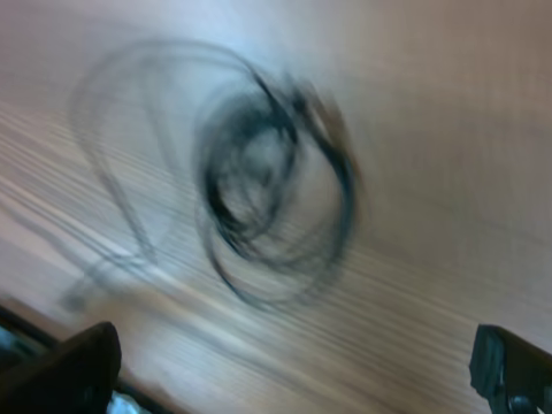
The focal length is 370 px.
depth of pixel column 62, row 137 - 38 centimeters.
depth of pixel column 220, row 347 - 34 centimeters.
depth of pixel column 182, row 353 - 36 centimeters.
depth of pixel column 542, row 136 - 23 centimeters.
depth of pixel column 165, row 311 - 36 centimeters.
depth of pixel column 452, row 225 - 25 centimeters.
